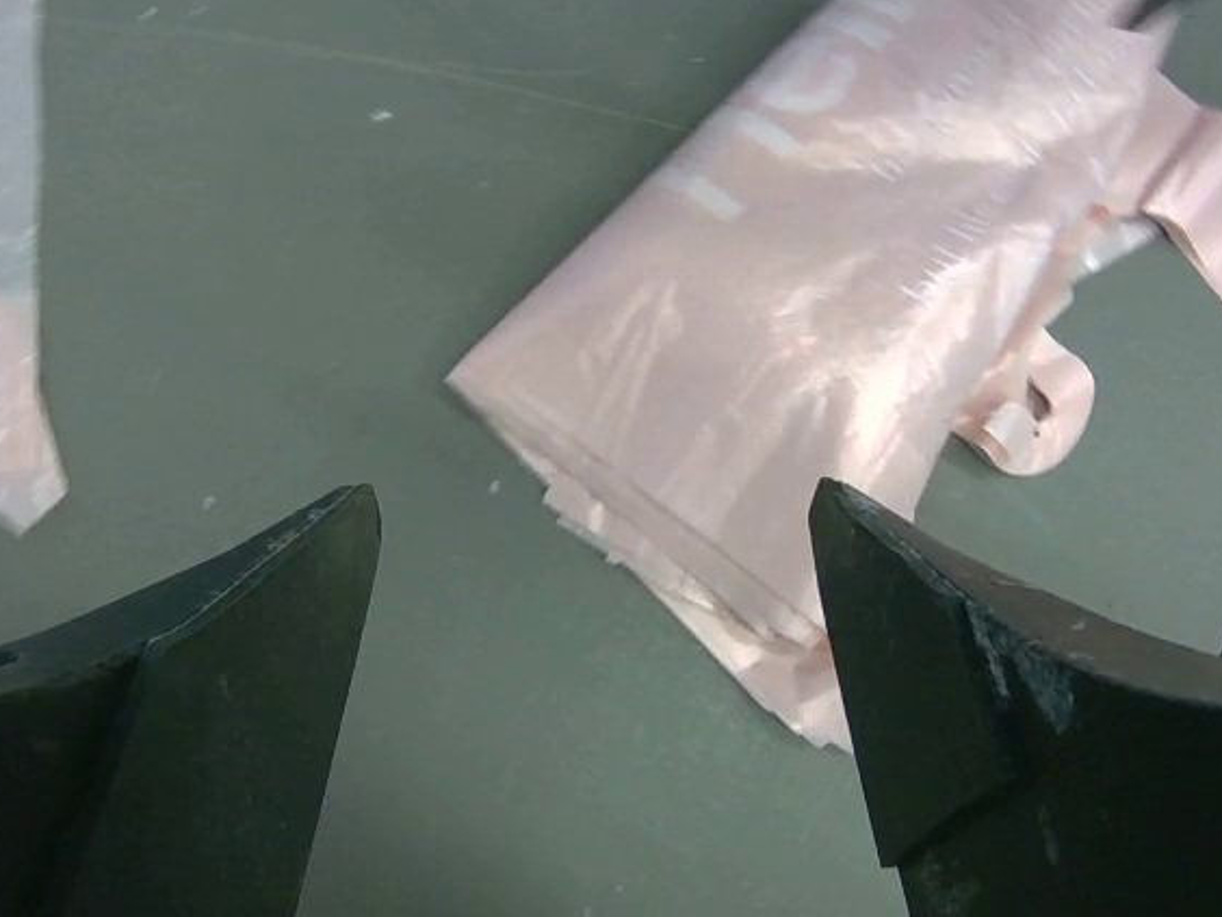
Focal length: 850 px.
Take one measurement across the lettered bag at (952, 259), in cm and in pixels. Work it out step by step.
True size: about 30.0 cm
Endpoints: (635, 571), (1163, 53)
Apparent size = sqrt((1163 - 635)^2 + (571 - 53)^2) = 740 px
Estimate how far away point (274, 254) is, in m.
0.333
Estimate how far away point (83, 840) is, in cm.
6.7
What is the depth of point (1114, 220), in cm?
36.1
